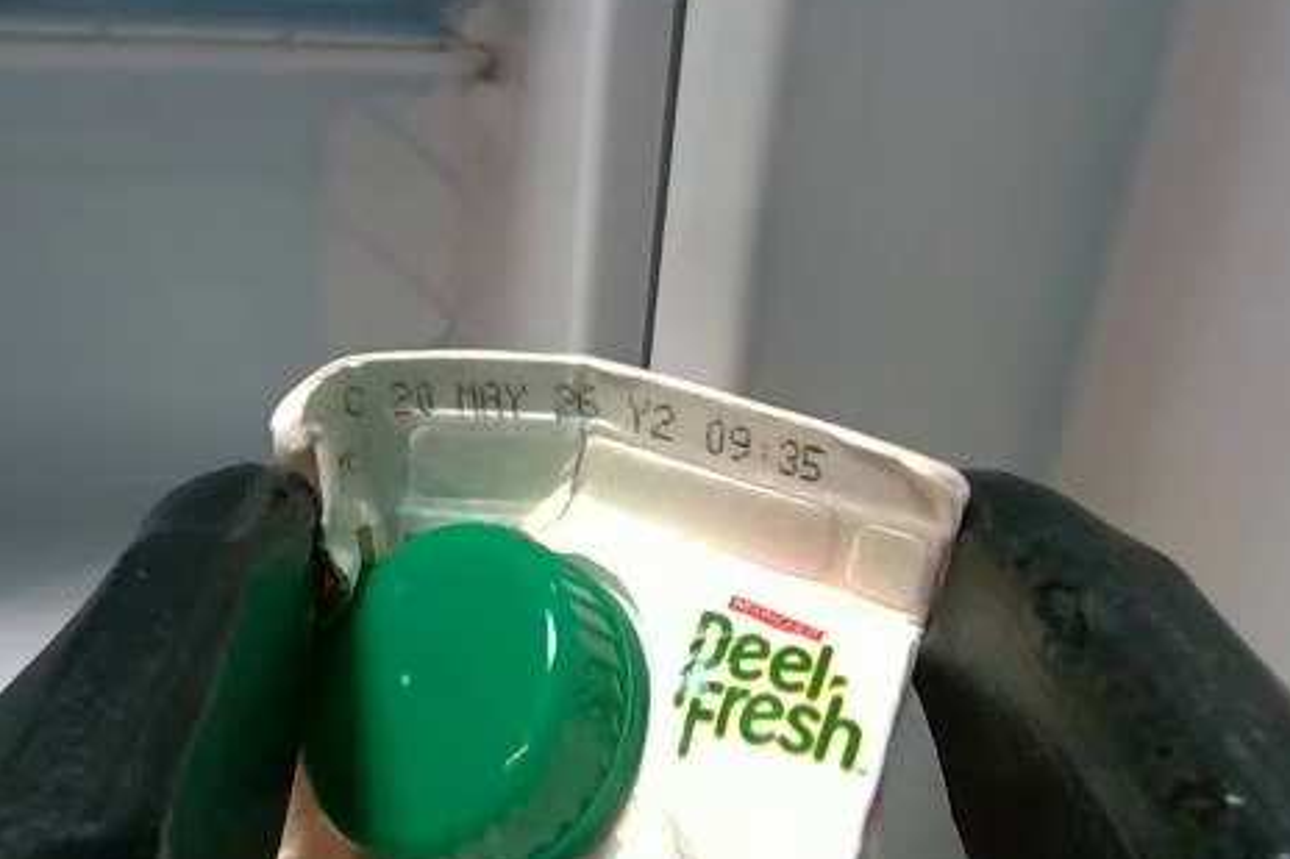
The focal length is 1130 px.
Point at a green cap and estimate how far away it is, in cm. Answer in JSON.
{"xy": [471, 704], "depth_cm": 8.5}
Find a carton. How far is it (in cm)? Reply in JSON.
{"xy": [710, 754], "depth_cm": 9.0}
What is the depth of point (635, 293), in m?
0.214
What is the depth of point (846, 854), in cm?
8.4
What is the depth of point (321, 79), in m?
0.362
